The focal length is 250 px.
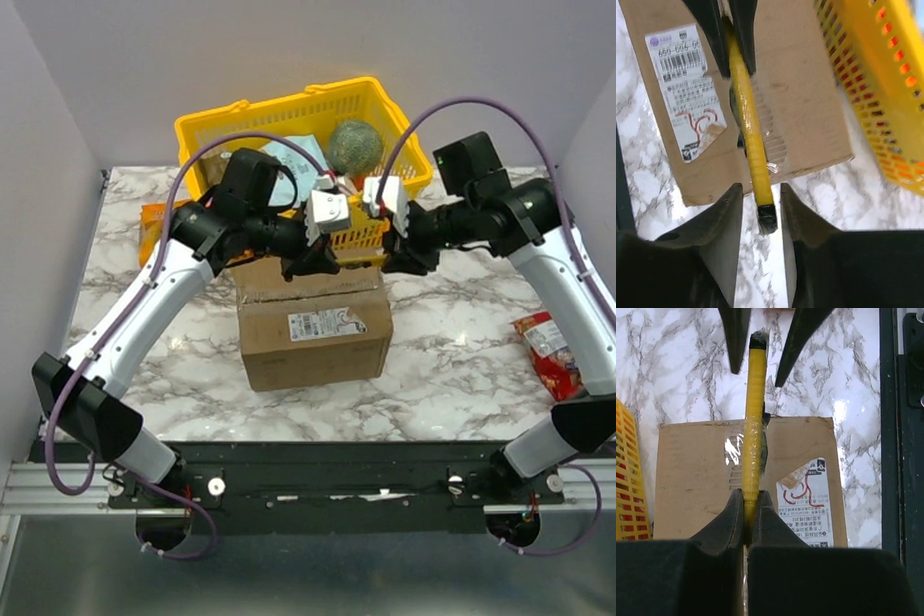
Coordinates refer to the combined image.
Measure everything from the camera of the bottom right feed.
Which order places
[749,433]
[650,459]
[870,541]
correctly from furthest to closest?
[650,459] > [870,541] > [749,433]

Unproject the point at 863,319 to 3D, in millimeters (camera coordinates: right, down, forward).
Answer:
(187, -286, 509)

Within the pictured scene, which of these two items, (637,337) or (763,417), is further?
(637,337)

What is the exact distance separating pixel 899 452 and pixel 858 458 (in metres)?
0.08

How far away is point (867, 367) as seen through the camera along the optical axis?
0.48m

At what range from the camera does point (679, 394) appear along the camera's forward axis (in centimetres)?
47.7

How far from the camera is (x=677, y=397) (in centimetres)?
47.6

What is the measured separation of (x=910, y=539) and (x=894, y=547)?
0.098 ft

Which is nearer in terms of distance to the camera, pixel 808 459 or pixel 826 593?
pixel 826 593

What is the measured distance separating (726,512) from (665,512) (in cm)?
16.4

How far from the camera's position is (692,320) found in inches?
20.21

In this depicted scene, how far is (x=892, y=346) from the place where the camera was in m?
0.50

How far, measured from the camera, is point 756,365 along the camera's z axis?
133 mm

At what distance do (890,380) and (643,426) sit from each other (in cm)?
47.6

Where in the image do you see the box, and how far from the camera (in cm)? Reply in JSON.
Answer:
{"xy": [697, 481], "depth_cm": 24.9}

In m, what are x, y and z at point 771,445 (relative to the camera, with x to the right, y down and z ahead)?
(0.001, -0.017, 0.257)

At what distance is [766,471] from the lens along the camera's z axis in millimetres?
251

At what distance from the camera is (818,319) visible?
104mm
